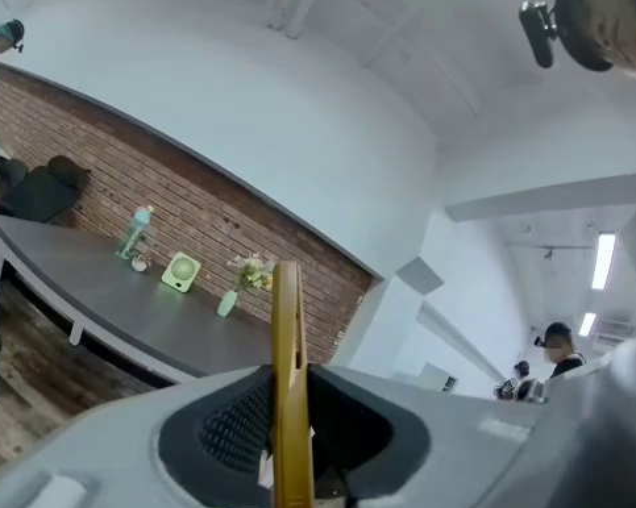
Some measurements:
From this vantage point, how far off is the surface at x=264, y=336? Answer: 89.4 centimetres
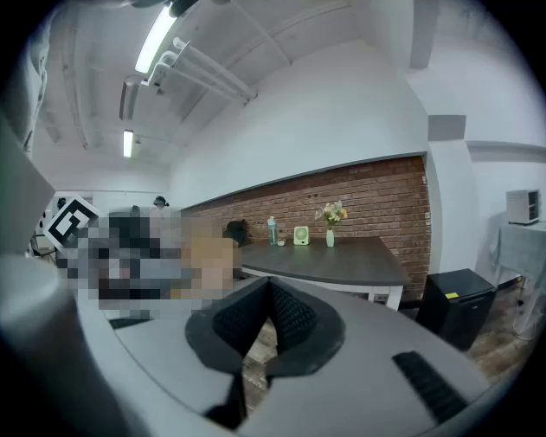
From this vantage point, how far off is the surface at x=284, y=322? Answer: 8.3 centimetres
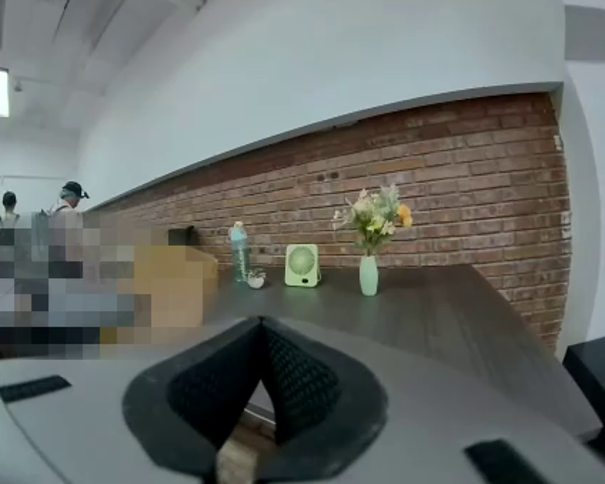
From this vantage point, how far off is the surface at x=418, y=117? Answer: 80.1 centimetres
